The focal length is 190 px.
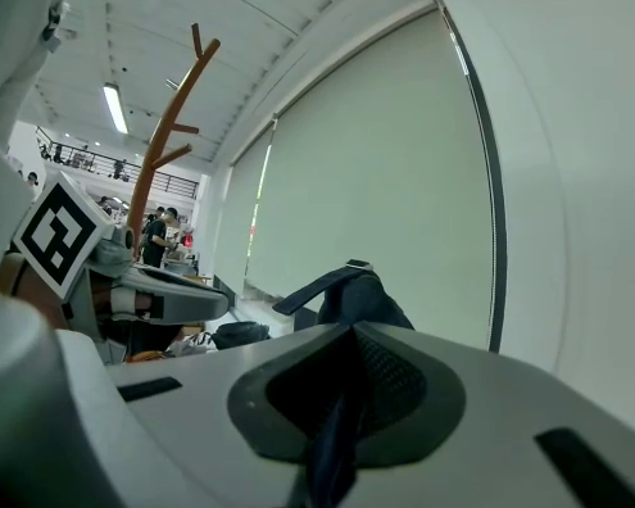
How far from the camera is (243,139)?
245.9 cm

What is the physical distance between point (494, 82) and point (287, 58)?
169.1cm

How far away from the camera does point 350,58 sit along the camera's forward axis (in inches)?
37.99

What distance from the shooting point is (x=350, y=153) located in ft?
2.776

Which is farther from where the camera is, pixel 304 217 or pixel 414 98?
pixel 304 217

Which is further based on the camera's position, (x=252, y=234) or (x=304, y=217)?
(x=252, y=234)

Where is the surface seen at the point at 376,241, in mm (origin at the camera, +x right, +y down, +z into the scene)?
(215, -43, 685)

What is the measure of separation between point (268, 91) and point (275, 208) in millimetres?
1380

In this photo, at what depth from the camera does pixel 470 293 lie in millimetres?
424

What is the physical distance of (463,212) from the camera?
1.474 ft

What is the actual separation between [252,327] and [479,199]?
1.417m

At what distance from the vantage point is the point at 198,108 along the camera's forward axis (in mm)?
2179

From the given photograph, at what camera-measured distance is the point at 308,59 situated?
1.138 m

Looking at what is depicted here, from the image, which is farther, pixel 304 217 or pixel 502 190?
pixel 304 217

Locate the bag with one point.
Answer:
(358,298)

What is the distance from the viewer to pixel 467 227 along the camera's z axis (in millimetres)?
439

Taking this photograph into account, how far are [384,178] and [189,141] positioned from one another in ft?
13.578

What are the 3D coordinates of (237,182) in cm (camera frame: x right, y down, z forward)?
(-115.2, -97.9, 259.5)
